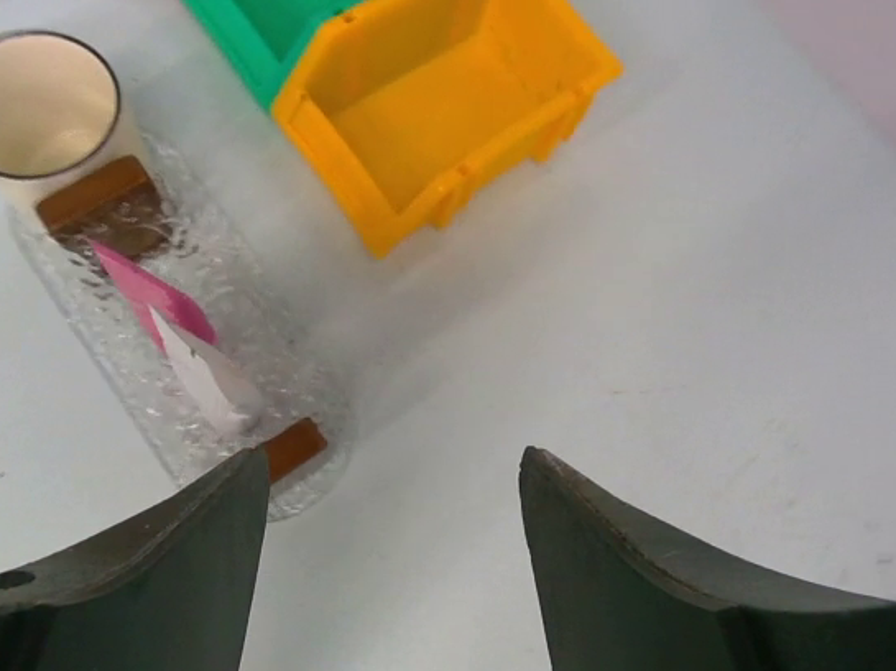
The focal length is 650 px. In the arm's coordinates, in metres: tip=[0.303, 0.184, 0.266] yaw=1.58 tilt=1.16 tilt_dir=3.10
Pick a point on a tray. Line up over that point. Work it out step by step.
Tray: pixel (260, 319)
Where the gripper would land: (356, 524)
Error right in the picture ≈ -0.062 m
Error up in the picture ≈ 0.126 m
Picture right, in the arm's axes = (cos(yaw), sin(yaw)) = (cos(1.58), sin(1.58)) = (-0.009, 1.000)
Picture up, in the arm's axes = (-sin(yaw), cos(yaw)) = (-1.000, -0.009)
Move = error right * picture right + error up * picture up = -0.062 * (-0.009, 1.000) + 0.126 * (-1.000, -0.009) = (-0.125, -0.063) m
New position = tip + move = (0.303, 0.184) + (-0.125, -0.063) = (0.178, 0.121) m
Length of the move = sqrt((-0.125)^2 + (-0.063)^2) = 0.140 m
Lined up before moving (within 0.02 m)? 0.140 >= 0.02, so no
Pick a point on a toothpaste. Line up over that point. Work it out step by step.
Toothpaste: pixel (145, 286)
Where the gripper would land: (356, 524)
Error right in the picture ≈ -0.087 m
Error up in the picture ≈ 0.081 m
Picture right, in the arm's axes = (cos(yaw), sin(yaw)) = (cos(1.58), sin(1.58)) = (-0.009, 1.000)
Picture up, in the arm's axes = (-sin(yaw), cos(yaw)) = (-1.000, -0.009)
Move = error right * picture right + error up * picture up = -0.087 * (-0.009, 1.000) + 0.081 * (-1.000, -0.009) = (-0.080, -0.088) m
New position = tip + move = (0.303, 0.184) + (-0.080, -0.088) = (0.223, 0.096) m
Length of the move = sqrt((-0.080)^2 + (-0.088)^2) = 0.119 m
Lined up before moving (within 0.02 m)? 0.119 >= 0.02, so no
